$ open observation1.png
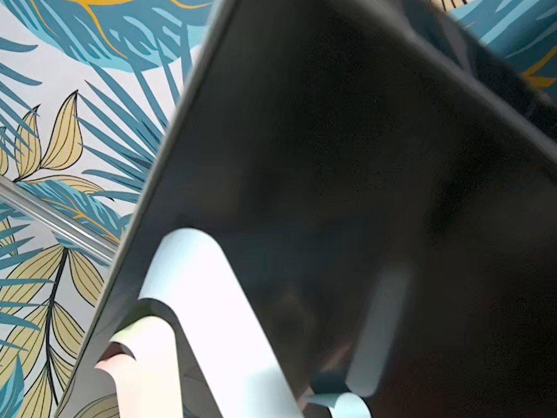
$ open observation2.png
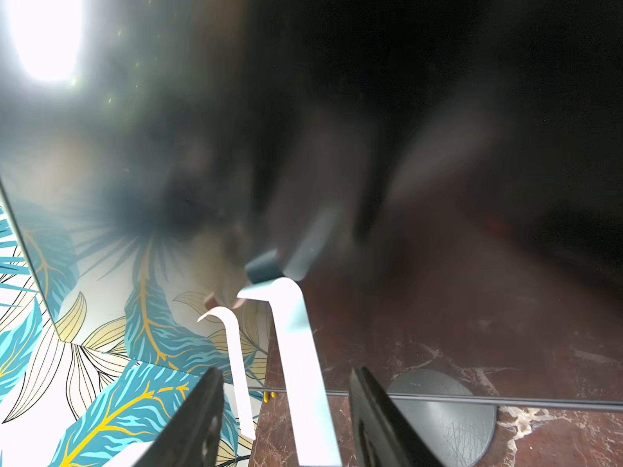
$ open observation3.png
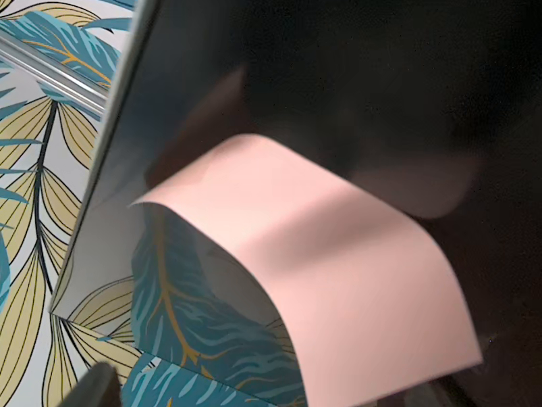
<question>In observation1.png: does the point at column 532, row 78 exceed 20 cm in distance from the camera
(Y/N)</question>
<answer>Y</answer>
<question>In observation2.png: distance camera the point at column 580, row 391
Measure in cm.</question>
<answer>19.5</answer>
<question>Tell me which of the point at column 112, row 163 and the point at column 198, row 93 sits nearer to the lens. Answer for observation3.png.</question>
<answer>point at column 198, row 93</answer>
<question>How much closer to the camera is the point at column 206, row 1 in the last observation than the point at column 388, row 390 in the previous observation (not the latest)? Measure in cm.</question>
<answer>19.8</answer>
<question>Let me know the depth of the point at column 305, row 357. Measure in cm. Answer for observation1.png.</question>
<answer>14.0</answer>
